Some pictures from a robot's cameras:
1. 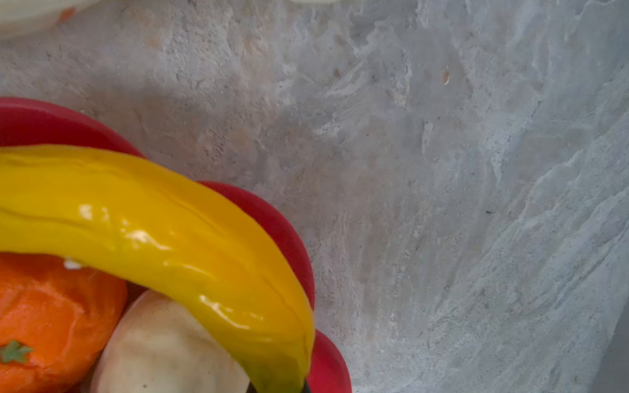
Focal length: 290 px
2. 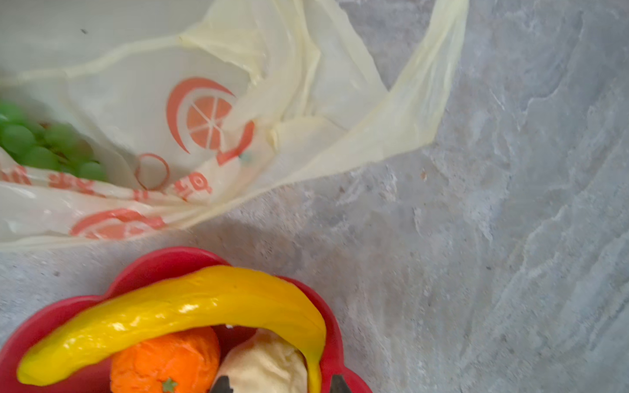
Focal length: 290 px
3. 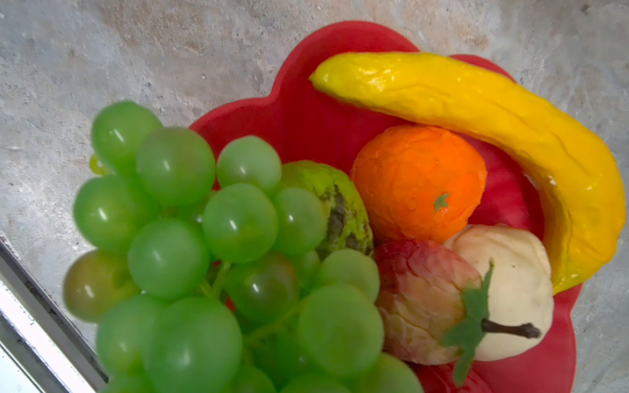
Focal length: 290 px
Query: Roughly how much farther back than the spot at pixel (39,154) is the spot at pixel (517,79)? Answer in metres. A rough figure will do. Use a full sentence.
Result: Along the optical axis, the spot at pixel (517,79) is offset behind the spot at pixel (39,154) by 0.12 metres.
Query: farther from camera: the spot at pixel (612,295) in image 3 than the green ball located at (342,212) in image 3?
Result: Yep
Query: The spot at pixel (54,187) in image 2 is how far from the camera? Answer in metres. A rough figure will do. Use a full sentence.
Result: In camera coordinates, the spot at pixel (54,187) in image 2 has a depth of 0.15 metres.
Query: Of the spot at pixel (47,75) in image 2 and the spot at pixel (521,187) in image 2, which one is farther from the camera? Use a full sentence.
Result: Between the spot at pixel (47,75) in image 2 and the spot at pixel (521,187) in image 2, the one that lies farther from the camera is the spot at pixel (521,187) in image 2.
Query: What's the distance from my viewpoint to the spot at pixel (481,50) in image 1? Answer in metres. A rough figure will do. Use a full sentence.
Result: The spot at pixel (481,50) in image 1 is at a depth of 0.24 metres.
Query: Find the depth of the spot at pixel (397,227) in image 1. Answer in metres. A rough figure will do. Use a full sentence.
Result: Seen from the camera, the spot at pixel (397,227) in image 1 lies at a depth of 0.22 metres.
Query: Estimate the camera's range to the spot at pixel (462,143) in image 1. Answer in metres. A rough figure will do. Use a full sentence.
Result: Looking through the camera, the spot at pixel (462,143) in image 1 is about 0.24 metres away.
